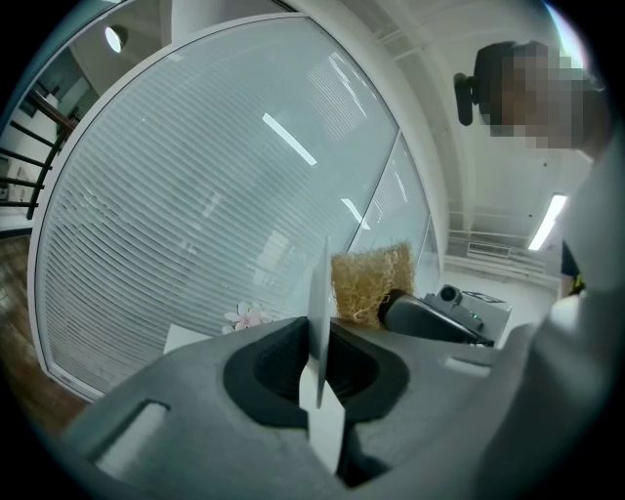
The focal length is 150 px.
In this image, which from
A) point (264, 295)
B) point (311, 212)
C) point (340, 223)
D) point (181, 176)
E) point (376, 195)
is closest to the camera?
point (181, 176)

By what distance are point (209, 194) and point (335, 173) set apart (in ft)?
1.581

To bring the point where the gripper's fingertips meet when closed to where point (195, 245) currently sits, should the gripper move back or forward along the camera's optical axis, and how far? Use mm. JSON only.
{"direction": "forward", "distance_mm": 238}

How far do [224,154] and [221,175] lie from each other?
0.063 metres

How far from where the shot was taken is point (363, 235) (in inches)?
28.92

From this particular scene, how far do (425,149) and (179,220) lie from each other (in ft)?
6.916

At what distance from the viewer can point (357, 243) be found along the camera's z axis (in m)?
0.715

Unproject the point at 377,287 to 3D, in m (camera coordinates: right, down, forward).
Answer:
(0.039, 0.024, 0.082)

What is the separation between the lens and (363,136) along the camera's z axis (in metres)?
0.656

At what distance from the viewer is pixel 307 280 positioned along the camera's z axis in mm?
583

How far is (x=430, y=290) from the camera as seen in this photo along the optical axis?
2.167 meters

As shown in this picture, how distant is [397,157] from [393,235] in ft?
1.894

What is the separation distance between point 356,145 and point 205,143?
25.77 inches

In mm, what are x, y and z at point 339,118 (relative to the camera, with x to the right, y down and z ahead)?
(127, -599, 550)

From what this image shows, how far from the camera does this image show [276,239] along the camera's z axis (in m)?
0.488

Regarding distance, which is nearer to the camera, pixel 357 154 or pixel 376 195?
pixel 357 154

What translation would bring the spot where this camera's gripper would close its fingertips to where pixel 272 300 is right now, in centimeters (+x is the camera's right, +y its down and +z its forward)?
(-15.0, 14.0, 40.1)

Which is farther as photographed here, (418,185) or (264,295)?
(418,185)

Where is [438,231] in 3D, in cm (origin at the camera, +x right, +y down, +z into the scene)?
(196.2, -23.8, 185.8)

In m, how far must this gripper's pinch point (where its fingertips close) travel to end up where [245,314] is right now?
0.228

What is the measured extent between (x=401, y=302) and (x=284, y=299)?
1.683ft

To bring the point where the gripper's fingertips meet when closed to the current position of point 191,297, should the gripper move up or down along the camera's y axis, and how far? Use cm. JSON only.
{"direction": "down", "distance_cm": 9.5}

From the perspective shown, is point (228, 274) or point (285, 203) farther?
point (285, 203)

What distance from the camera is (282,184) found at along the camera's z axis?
0.467 meters

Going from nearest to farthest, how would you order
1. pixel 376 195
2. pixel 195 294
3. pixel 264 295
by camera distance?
pixel 195 294 < pixel 264 295 < pixel 376 195

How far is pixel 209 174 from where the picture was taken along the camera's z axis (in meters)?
0.337

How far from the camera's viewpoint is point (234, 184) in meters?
0.384
